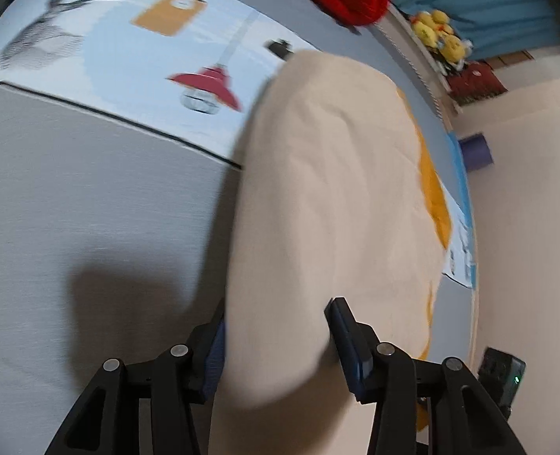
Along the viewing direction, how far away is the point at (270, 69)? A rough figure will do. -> 27 cm
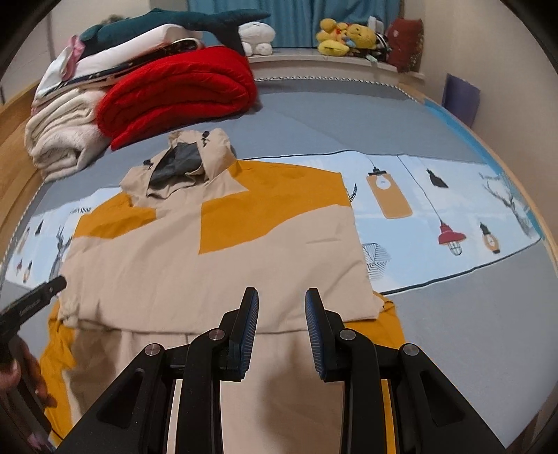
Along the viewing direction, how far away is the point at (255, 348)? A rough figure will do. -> 22 cm
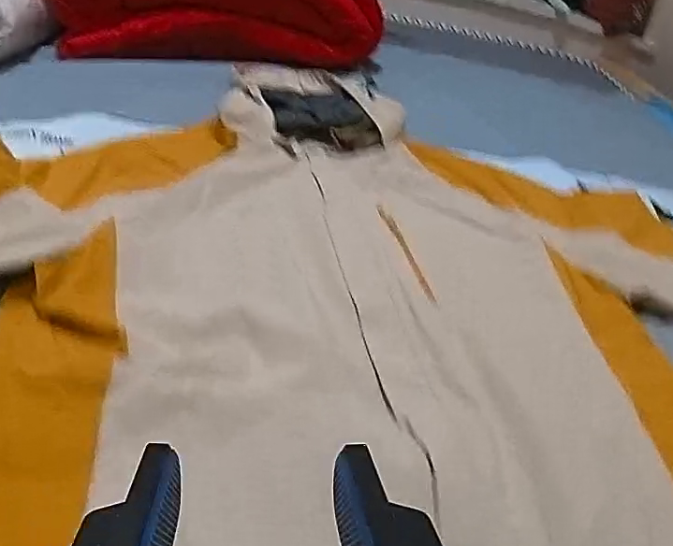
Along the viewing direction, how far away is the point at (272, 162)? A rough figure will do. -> 61 cm
